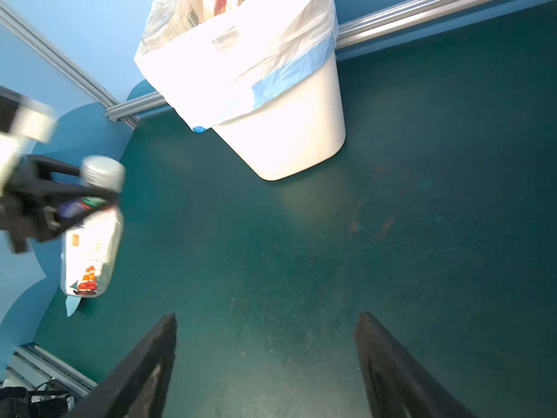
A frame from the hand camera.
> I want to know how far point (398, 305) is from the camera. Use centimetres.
32.9
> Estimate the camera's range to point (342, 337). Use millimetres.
339
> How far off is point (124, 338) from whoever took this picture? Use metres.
0.479
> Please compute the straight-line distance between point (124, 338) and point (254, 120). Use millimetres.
495
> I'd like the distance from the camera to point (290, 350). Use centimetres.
35.6
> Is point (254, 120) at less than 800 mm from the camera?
yes
